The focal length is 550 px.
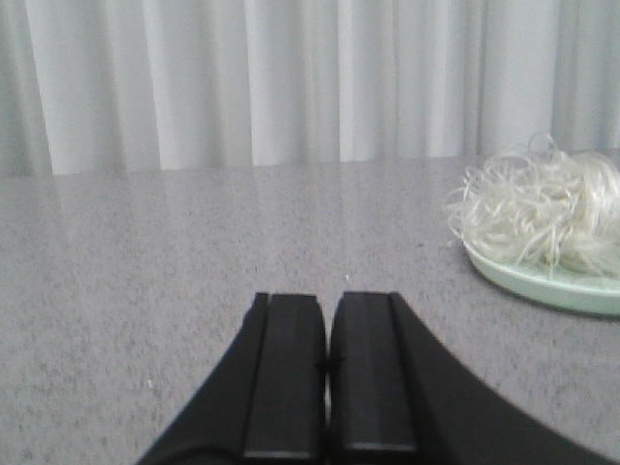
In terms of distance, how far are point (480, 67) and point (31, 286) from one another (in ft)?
2.102

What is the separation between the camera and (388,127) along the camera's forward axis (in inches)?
31.50

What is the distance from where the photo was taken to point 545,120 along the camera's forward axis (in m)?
0.776

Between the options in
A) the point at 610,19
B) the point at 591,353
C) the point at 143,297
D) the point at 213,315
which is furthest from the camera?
the point at 610,19

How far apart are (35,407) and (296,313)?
0.805ft

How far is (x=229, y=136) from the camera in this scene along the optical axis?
2.634 feet

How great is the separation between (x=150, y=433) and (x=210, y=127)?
0.588 m

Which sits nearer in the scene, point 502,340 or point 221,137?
point 502,340

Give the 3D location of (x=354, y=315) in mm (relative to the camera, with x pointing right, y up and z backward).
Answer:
(9, -16, -109)

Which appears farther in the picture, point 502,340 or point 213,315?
point 213,315

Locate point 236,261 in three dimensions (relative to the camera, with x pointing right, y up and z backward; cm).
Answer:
(-6.1, -2.4, -46.5)

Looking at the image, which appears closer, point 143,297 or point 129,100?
point 143,297

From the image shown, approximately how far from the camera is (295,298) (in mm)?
113

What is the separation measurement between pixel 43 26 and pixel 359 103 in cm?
42.8

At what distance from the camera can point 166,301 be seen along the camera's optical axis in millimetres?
402

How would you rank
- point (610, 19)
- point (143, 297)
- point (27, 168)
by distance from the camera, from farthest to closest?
point (27, 168)
point (610, 19)
point (143, 297)

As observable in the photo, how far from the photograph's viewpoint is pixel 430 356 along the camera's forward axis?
0.293 ft

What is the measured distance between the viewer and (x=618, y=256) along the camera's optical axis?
1.098ft

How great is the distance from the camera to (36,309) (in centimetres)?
40.5

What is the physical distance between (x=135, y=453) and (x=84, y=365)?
3.55 inches

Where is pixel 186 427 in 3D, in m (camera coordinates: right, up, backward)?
(-0.016, -0.025, -0.075)

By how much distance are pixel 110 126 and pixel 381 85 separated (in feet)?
1.277

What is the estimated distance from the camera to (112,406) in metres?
0.293
